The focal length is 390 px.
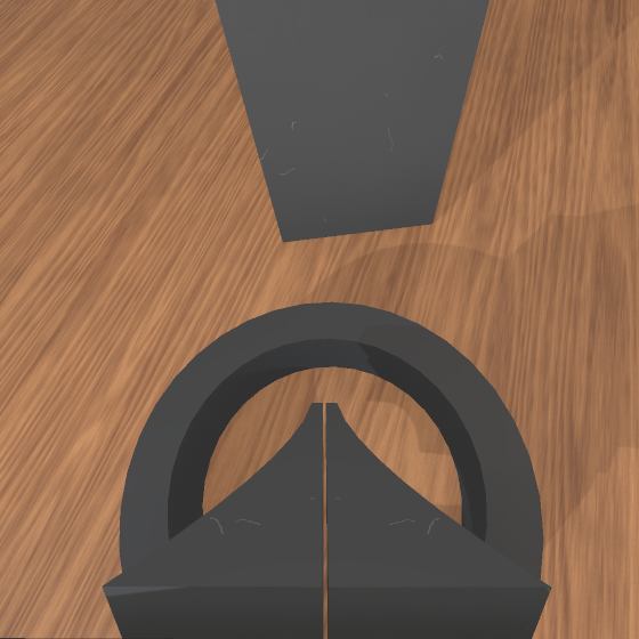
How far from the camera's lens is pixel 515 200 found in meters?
0.157

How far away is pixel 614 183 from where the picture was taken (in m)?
0.156

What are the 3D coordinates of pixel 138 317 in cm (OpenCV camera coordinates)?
(-6.8, -0.1, 14.8)

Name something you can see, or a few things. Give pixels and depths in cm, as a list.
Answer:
- block (353, 105): 10.6 cm

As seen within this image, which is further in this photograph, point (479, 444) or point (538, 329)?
point (538, 329)

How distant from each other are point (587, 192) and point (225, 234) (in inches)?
5.76

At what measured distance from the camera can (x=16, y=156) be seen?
0.197 m

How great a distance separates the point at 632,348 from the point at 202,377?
135 millimetres

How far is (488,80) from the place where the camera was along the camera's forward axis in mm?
190

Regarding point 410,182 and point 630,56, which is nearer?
point 410,182

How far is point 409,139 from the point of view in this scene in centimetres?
11.8

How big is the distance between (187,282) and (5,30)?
254 mm

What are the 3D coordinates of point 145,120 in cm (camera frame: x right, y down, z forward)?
(-8.9, -10.2, 20.0)

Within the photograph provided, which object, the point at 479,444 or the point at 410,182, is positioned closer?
the point at 479,444

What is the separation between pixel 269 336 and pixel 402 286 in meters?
0.057

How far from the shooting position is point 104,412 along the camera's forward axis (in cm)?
13.2

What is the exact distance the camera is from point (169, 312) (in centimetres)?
14.8

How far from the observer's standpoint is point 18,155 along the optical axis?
0.197 metres
